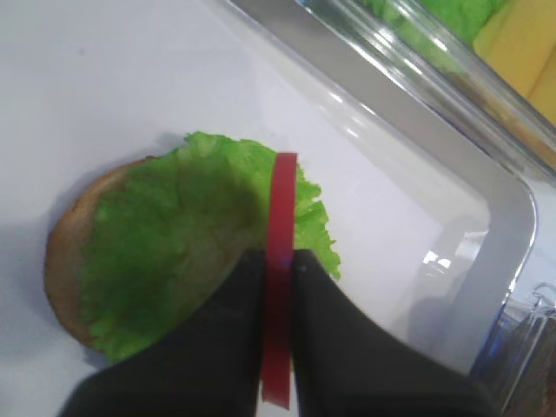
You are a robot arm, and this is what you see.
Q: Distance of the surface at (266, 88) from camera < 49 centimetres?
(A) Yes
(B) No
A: A
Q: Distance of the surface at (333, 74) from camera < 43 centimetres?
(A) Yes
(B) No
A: A
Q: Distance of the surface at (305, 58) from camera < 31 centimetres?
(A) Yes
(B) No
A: A
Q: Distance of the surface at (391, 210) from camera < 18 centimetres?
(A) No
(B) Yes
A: A
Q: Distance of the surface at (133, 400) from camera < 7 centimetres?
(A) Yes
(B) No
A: A
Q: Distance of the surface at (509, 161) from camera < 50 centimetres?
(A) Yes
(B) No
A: A
